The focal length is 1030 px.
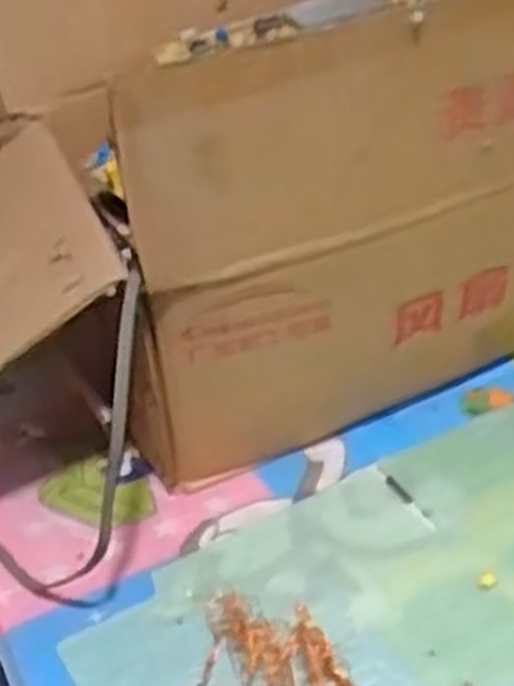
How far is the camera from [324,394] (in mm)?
732

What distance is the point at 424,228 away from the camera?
2.206 ft

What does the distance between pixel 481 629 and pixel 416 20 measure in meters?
0.35

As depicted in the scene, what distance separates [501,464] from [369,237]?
0.636 ft

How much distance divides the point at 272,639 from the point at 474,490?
19.1cm

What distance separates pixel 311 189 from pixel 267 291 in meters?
0.07

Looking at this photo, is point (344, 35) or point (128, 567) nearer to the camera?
point (344, 35)

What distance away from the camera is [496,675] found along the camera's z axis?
56.9 centimetres

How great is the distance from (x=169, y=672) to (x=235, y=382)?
19.5cm

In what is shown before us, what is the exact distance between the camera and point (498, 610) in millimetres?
609

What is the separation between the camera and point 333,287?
66.5 centimetres

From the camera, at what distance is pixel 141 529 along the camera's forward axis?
71.0 cm

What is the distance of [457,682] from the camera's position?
56.7 cm

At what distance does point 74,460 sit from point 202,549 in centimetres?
14.8

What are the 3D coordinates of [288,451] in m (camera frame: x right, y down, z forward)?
(0.024, 0.081, 0.759)

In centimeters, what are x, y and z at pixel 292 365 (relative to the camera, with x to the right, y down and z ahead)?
(2.5, 1.6, 69.8)

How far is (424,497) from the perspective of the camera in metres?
0.71

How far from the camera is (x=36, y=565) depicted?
691 mm

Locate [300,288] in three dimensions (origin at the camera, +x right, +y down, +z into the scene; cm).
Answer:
(2.8, -3.3, 65.6)
